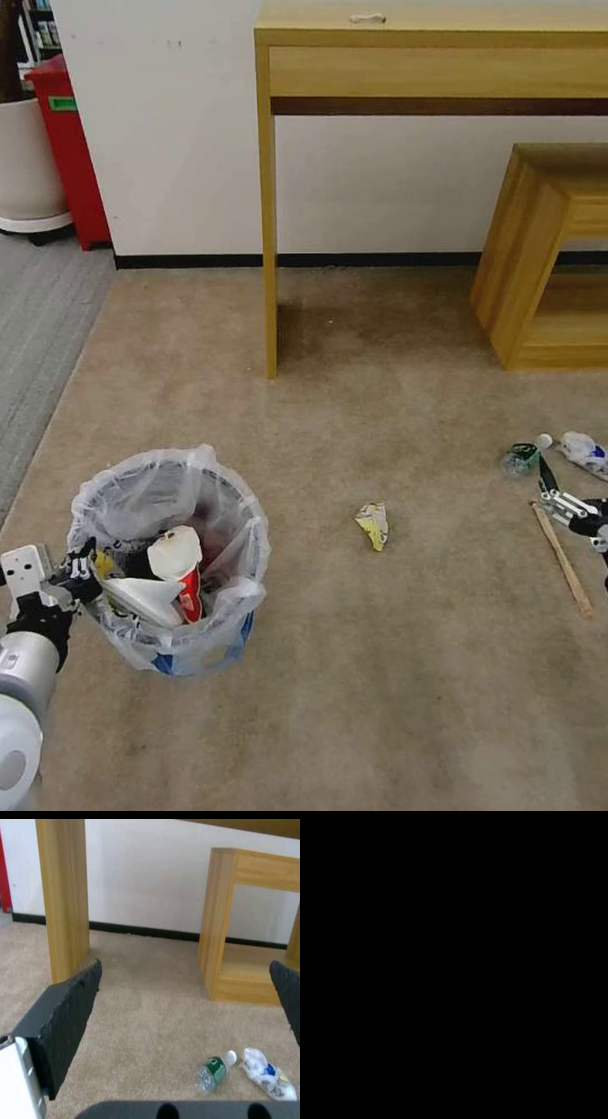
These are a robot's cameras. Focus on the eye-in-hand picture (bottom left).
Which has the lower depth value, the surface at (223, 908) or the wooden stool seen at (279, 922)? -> Closer: the surface at (223, 908)
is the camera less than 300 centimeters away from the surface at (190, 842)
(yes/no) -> yes
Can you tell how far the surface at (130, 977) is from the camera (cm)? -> I'd estimate 98.8 centimeters.
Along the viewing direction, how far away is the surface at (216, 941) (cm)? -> Depth: 84.0 centimeters.
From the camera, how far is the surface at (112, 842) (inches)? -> Roughly 49.7 inches.
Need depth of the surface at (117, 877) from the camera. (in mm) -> Roughly 1319 millimeters from the viewpoint.
